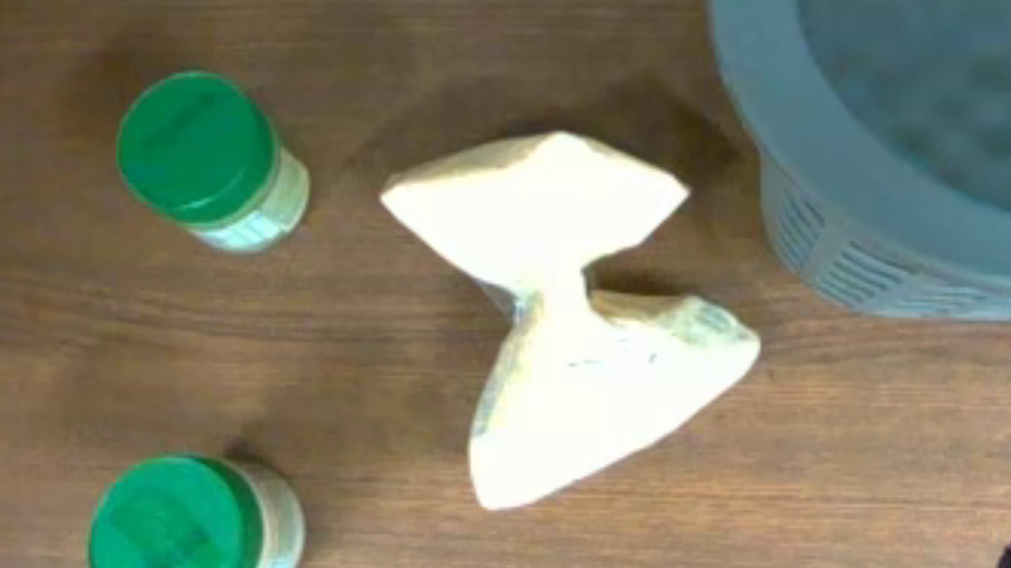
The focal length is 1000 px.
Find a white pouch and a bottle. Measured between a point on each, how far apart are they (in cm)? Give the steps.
White pouch: at (523, 206), depth: about 44.1 cm
Bottle: at (212, 169), depth: about 43.9 cm
Gap in the image plane: about 13.9 cm
Depth gap = 44.1 - 43.9 = 0.2 cm
Distance = sqrt(gap in the image plane^2 + depth gap^2) = sqrt(13.9^2 + 0.2^2) = 13.9 cm
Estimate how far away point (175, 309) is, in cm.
51.2
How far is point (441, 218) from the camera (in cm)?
46.0
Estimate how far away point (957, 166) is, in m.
0.45
